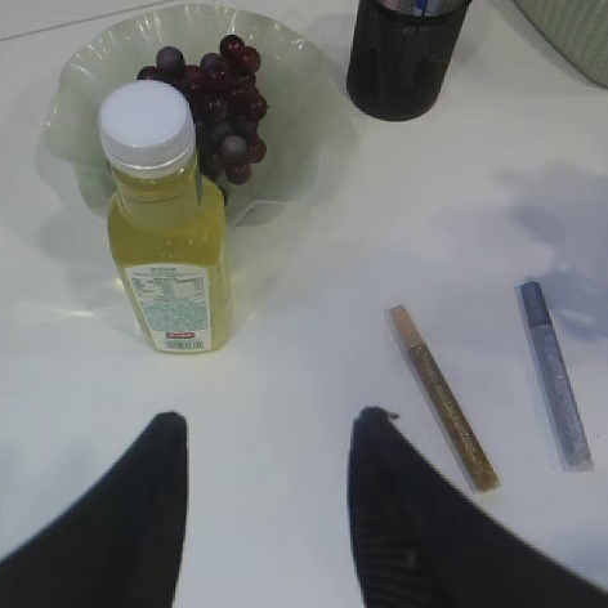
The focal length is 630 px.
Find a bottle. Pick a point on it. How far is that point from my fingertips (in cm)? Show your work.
Where the fingertips would meet: pixel (268, 454), depth ≈ 12.0 cm
Bottle: pixel (166, 219), depth ≈ 30.6 cm
Ahead = object depth − fingertip depth = 30.6 − 12.0 = 18.6 cm
Right of the fingertips ≈ -4.6 cm
Down from the fingertips ≈ -6.5 cm
Total distance = √(ahead² + right² + down²) = √(18.6² + (-4.6)² + (-6.5)²) = 20.2 cm
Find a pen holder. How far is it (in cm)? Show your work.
Location: (403, 44)
Opposite edges: (351, 48), (448, 63)
Size in the image = √((448 − 351)² + (63 − 48)²) = 98 px
Physical size ≈ 7.6 cm
Distance = focal length × physical size / size in the image = 630 × 7.6 / 98 = 48.9 cm
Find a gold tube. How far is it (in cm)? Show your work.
Location: (481, 470)
Opposite edges: (395, 307), (490, 489)
Size in the image = √((490 − 395)² + (489 − 307)²) = 205 px
Physical size ≈ 13.1 cm
Distance = focal length × physical size / size in the image = 630 × 13.1 / 205 = 40.3 cm
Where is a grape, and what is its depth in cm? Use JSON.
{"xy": [235, 147], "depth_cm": 43.7}
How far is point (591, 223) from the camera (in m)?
0.48
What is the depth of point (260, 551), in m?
0.38
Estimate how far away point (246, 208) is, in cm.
44.4
